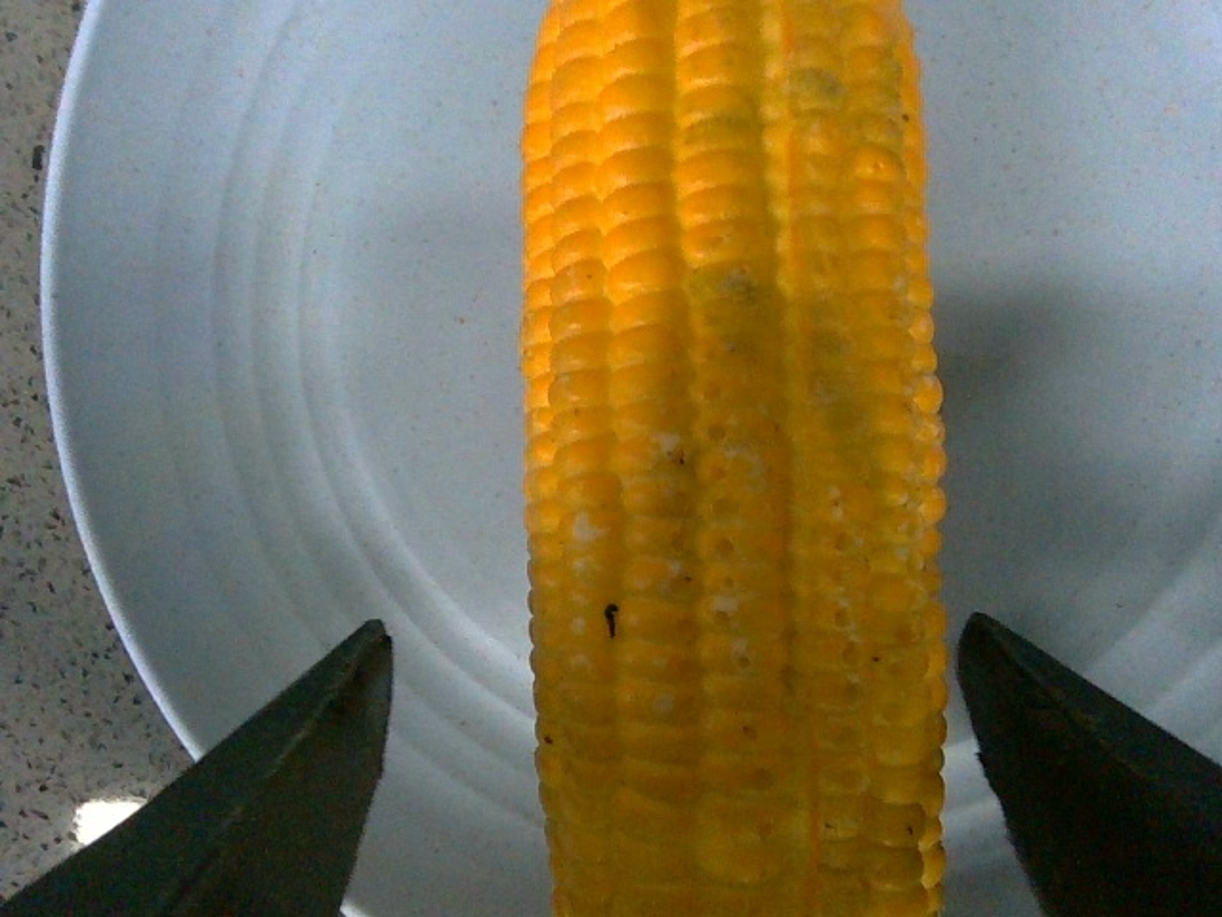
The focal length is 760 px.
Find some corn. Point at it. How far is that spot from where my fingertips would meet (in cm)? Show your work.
Where the fingertips would meet: at (671, 638), depth: about 10.0 cm
Corn: at (736, 459), depth: about 7.5 cm
Ahead = object depth - fingertip depth = 7.5 - 10.0 = -2.5 cm
Right of the fingertips: about 0.4 cm
Down from the fingertips: about -2.3 cm
Distance = sqrt(ahead^2 + right^2 + down^2) = sqrt((-2.5)^2 + 0.4^2 + (-2.3)^2) = 3.4 cm
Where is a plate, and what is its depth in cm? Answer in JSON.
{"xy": [281, 243], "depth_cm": 13.6}
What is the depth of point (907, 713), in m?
0.07
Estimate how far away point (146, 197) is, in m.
0.13
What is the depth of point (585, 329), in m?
0.08
